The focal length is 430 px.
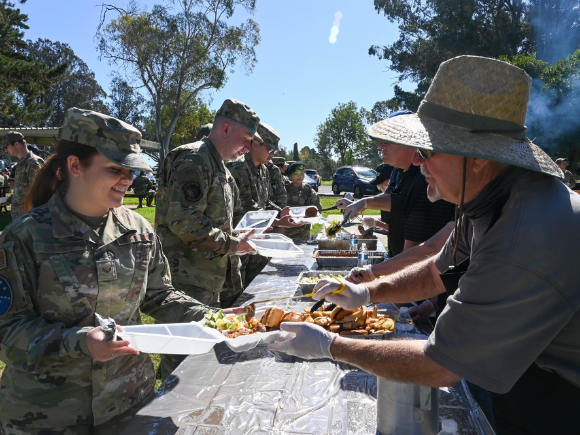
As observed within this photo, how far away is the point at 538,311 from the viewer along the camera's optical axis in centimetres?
118

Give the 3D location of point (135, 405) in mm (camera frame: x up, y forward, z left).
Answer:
(-810, 1848, 666)

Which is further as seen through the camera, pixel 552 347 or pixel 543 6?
pixel 543 6

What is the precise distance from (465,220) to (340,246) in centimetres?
286

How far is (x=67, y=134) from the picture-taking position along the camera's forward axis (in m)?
1.77

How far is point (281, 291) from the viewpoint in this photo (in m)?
3.41

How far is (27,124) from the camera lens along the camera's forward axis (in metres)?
26.1

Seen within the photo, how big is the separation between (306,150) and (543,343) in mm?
63974

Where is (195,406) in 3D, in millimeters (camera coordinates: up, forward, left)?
(-743, 1682, 372)

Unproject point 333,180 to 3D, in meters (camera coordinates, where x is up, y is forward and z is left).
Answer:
(2.27, 26.42, -2.67)

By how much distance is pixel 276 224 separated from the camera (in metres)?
5.06

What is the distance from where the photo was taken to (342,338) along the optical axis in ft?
5.36

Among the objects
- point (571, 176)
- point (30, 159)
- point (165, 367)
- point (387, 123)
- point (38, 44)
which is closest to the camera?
point (387, 123)

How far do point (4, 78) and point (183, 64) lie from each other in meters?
10.4

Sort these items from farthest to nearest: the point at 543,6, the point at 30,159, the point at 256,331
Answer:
the point at 543,6 > the point at 30,159 > the point at 256,331

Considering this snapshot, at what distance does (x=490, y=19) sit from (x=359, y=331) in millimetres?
31240

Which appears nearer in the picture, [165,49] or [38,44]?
[165,49]

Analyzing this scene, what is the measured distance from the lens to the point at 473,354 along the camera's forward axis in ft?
4.06

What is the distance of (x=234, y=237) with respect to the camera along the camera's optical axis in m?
3.37

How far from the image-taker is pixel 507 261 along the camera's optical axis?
3.96ft

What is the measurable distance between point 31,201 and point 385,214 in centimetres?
313

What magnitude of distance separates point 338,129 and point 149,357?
5438 centimetres

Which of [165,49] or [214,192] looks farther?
[165,49]
